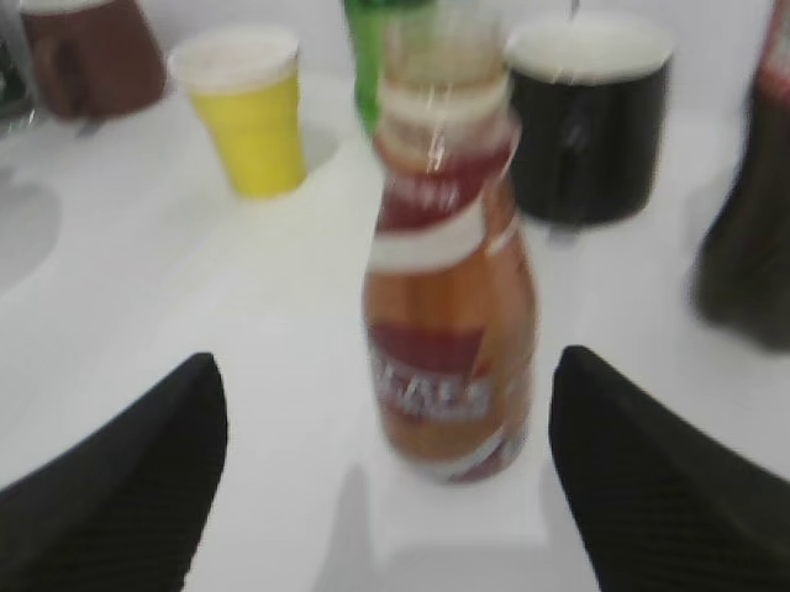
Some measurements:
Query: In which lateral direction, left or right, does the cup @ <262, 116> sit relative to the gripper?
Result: Left
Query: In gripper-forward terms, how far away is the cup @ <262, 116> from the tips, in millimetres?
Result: 287 mm
